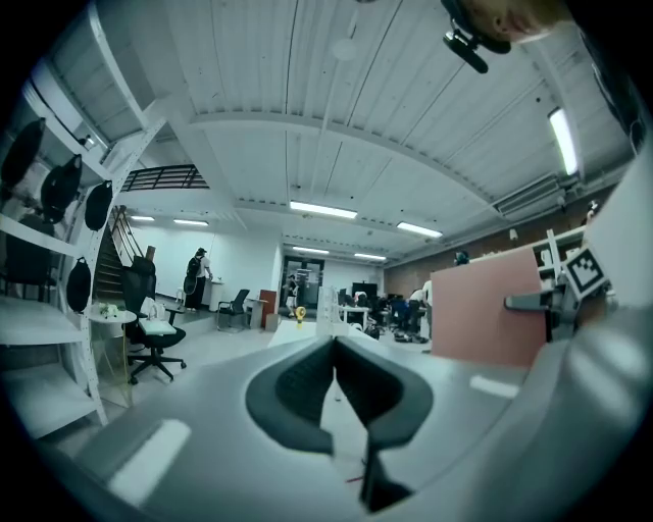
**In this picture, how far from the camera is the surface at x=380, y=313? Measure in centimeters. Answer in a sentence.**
The z-distance from the camera to the surface at x=380, y=313 is 456.2 centimeters.

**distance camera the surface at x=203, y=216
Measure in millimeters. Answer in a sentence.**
The surface at x=203, y=216 has a depth from the camera of 3858 millimeters.

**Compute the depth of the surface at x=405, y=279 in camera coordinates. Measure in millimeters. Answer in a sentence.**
The depth of the surface at x=405, y=279 is 5299 millimeters.

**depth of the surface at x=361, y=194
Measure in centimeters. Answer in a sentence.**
Along the camera's viewing axis, the surface at x=361, y=194 is 275.6 centimeters out.

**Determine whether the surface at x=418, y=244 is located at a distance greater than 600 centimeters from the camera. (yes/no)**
no

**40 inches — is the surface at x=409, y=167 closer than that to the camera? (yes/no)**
no

